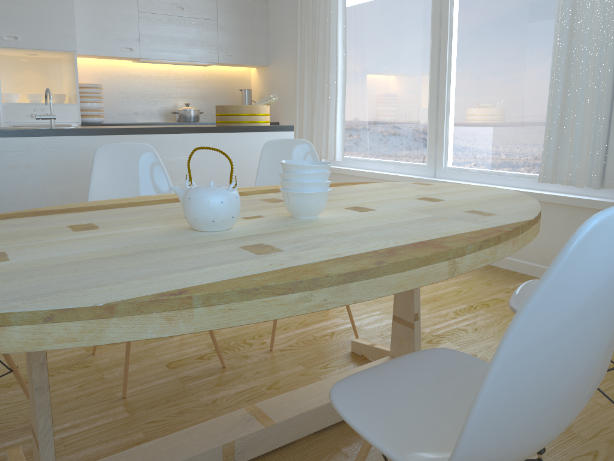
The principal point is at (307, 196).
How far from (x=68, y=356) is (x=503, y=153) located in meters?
2.88

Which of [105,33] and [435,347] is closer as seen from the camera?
[435,347]

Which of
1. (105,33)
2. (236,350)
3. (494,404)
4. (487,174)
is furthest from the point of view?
(105,33)

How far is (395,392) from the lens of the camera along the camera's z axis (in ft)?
3.56

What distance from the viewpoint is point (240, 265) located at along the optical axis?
1.04 m

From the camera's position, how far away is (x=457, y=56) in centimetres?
385

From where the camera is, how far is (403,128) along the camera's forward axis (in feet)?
14.3

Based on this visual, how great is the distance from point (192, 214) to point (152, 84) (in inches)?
177

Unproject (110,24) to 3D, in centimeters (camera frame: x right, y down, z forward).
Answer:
(-176, -155, 477)

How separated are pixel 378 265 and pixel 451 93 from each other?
3146 mm

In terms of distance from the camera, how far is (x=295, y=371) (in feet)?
7.01

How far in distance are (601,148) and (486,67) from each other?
1068 mm

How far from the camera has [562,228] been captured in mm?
3222

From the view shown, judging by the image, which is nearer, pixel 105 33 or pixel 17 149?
pixel 17 149

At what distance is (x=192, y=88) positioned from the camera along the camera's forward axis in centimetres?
570

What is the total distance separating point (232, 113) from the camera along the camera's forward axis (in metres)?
3.54

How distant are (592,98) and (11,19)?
416 cm

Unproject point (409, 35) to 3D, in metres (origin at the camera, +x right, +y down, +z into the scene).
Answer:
(0.81, -1.28, 4.21)

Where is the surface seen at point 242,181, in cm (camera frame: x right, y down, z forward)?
(-42, -10, 348)

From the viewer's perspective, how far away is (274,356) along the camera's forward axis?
89.4 inches

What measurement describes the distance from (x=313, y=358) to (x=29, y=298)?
5.14ft

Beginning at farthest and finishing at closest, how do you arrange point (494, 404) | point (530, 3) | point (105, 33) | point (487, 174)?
1. point (105, 33)
2. point (487, 174)
3. point (530, 3)
4. point (494, 404)
